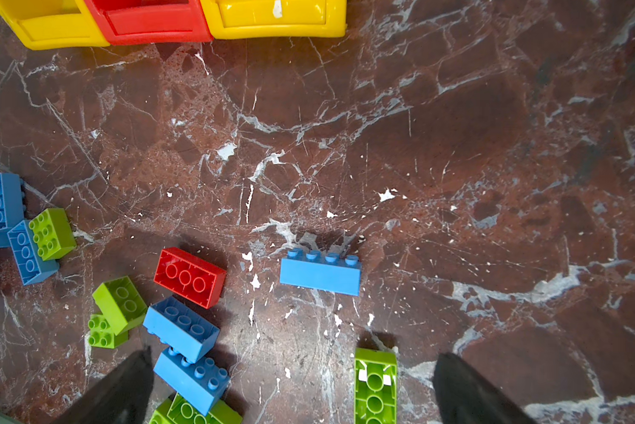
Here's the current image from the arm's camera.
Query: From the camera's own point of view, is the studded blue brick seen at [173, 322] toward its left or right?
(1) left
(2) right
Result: (1)
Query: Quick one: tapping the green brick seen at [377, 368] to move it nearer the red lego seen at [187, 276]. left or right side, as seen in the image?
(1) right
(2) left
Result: (1)
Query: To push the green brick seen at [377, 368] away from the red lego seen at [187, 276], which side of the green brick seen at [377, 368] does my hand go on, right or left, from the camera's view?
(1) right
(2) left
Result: (2)
